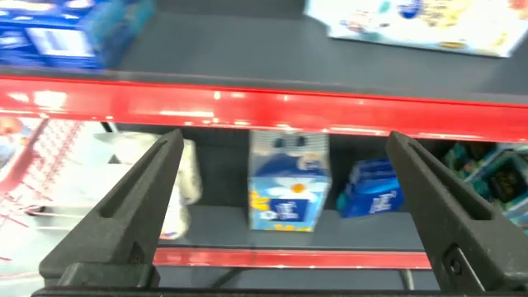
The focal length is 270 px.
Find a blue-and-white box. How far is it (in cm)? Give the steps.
Pixel: (288, 190)
Opposite edges: (249, 179), (330, 182)
Size in the image = √((330 - 249)² + (182 - 179)²) = 81 px
Real size ≈ 14.1 cm
Depth = focal length × real size / size in the image = 270 × 14.1 / 81 = 47.0 cm
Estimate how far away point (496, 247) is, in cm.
7.1
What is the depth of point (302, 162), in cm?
47.4
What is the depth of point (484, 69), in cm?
31.0
